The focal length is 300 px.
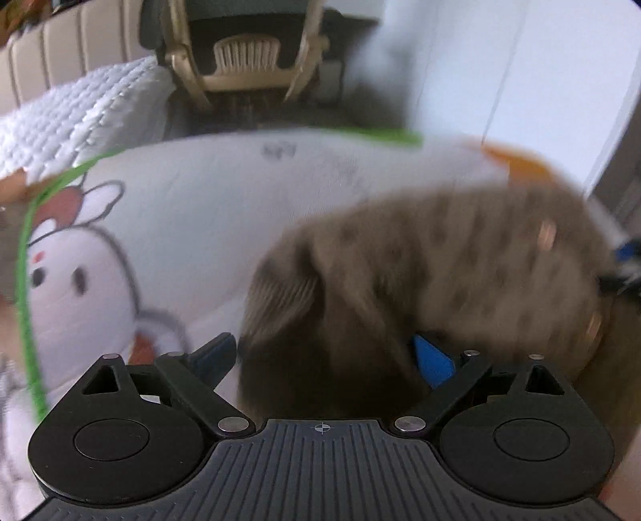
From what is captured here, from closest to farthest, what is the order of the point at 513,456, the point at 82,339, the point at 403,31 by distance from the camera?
the point at 513,456 → the point at 82,339 → the point at 403,31

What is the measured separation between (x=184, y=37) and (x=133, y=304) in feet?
2.829

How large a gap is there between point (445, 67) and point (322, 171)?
0.940m

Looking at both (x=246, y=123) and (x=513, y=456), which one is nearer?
(x=513, y=456)

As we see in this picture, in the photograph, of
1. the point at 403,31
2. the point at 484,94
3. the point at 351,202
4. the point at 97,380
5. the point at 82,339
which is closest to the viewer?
the point at 97,380

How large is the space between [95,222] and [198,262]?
0.333 feet

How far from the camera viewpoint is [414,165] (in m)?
0.268

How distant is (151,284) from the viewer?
16.9 cm

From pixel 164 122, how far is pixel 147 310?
27.47 inches

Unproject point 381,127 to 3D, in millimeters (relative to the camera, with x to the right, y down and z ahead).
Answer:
(284, -672, 1335)

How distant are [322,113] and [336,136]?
1415mm

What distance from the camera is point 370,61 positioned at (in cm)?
121.4

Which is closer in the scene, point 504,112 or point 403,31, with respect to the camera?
point 504,112

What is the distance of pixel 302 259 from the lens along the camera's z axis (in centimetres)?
15.7

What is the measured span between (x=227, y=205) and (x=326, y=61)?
160.7 centimetres

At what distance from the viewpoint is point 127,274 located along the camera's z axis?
0.169 metres

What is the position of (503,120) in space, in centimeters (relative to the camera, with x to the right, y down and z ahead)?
(52.4, -42.3, 68.6)

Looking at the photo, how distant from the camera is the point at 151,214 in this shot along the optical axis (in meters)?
0.196

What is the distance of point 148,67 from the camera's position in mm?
606

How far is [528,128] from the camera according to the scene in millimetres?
611

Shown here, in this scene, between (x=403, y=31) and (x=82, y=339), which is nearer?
(x=82, y=339)

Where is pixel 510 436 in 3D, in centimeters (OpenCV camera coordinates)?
(4.2, 3.8, 5.0)

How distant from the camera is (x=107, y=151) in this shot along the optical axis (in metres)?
0.314
